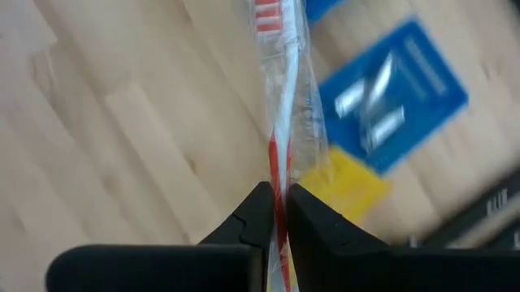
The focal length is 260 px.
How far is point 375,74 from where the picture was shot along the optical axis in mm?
316

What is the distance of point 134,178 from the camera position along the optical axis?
0.296m

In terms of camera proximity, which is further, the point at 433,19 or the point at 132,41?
the point at 433,19

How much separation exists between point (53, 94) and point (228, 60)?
198mm

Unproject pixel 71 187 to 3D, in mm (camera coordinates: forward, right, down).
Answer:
(288, -205, 44)

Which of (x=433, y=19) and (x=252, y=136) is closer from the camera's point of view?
(x=252, y=136)

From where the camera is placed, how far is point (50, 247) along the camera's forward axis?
284 millimetres

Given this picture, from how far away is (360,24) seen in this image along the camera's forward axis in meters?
0.334

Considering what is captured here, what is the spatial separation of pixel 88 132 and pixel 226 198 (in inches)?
6.72

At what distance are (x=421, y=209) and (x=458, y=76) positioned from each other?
0.603 ft

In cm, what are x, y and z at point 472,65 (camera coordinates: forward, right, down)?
(35.1, 28.8, -10.9)

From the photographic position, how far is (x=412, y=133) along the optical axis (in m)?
0.294

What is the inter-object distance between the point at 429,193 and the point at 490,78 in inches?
7.06

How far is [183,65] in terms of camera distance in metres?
0.306

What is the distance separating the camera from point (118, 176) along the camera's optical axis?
0.294 meters

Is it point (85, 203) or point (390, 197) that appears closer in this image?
point (85, 203)

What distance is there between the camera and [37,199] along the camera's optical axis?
28.3 cm

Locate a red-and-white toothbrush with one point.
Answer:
[280,122]
